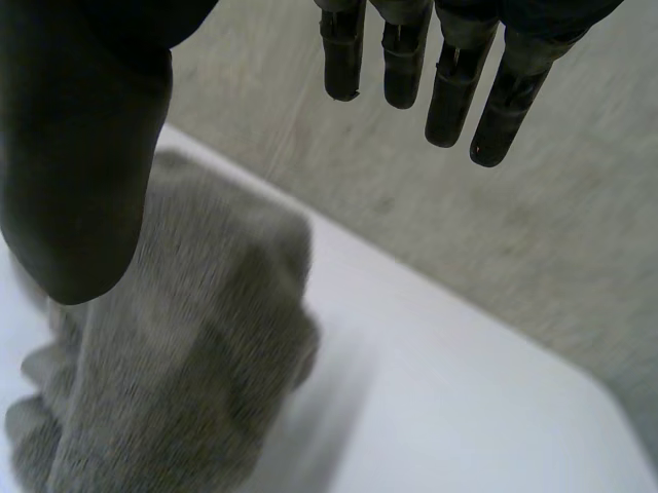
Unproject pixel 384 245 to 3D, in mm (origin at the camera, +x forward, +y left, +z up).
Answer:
(685, -99, -5)

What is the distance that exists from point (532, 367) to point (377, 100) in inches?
17.84

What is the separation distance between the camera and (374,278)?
583 mm

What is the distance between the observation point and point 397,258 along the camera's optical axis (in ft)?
2.234

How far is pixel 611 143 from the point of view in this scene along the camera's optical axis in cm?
54.0

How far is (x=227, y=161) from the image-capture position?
73.2cm

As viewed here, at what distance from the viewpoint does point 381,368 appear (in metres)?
0.431

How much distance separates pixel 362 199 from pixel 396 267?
0.128m

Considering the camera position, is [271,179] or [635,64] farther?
[271,179]

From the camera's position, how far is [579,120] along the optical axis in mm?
546

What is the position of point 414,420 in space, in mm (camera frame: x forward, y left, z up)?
(389, -86, -171)

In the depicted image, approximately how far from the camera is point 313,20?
0.630 meters

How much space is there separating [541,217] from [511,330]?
18.1 cm

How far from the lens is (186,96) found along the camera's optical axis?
737 mm

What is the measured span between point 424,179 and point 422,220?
0.066 metres

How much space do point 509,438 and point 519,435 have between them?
0.063 ft

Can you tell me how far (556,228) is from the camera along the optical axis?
0.590 m

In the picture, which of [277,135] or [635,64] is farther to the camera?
[277,135]

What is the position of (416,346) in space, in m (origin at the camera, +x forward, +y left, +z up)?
(0.489, -0.110, -0.125)

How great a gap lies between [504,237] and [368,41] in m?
0.363
